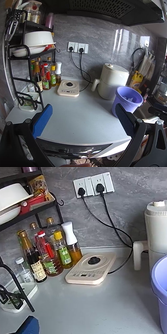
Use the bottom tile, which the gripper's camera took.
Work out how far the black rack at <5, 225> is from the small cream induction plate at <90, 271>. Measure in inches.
about 14.7 inches
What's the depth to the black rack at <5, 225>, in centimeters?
about 52.7 centimeters
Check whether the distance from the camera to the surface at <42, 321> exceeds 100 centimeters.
no
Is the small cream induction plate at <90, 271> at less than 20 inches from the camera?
no
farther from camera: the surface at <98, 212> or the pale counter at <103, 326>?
the surface at <98, 212>
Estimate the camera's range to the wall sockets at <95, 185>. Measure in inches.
about 26.0 inches
